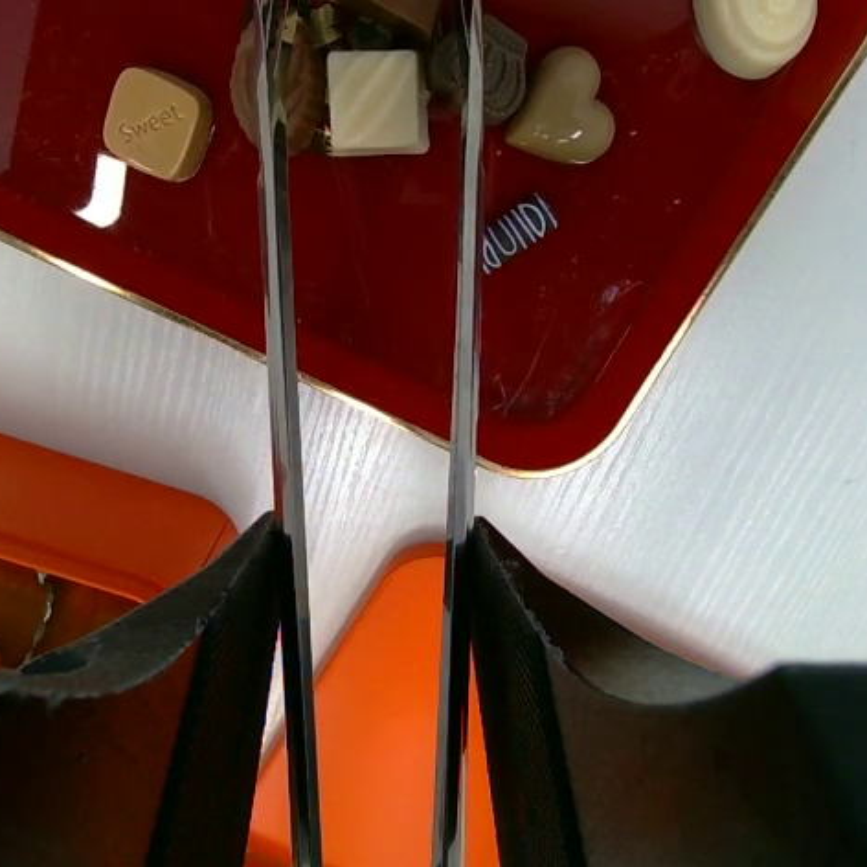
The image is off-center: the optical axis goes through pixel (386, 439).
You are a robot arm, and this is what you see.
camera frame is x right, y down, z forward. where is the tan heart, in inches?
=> (1.8, -3.3, 7.4)
